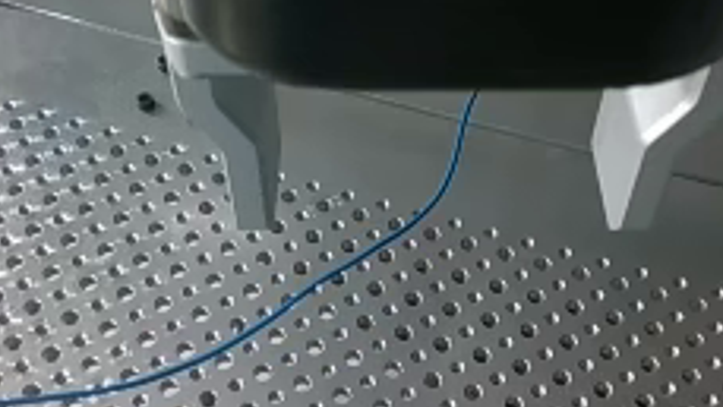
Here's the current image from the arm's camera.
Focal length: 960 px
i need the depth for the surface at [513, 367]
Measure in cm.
It's about 47 centimetres away.
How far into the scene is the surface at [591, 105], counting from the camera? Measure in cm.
It's 56 centimetres away.
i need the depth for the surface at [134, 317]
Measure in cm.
Estimated at 48 centimetres.
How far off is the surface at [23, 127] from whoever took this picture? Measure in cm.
I'd say 54 centimetres.
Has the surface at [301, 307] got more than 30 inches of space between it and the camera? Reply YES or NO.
NO.
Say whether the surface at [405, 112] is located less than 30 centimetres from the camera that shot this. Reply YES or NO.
NO.
